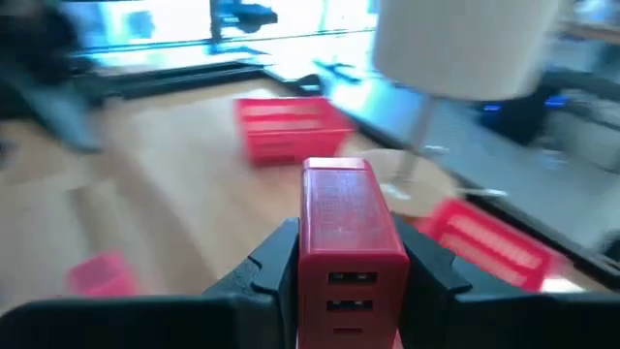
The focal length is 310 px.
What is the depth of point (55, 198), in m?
0.35
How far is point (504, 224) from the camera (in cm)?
39.2
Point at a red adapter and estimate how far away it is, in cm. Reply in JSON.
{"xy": [354, 261], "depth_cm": 7.4}
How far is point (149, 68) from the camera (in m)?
0.64
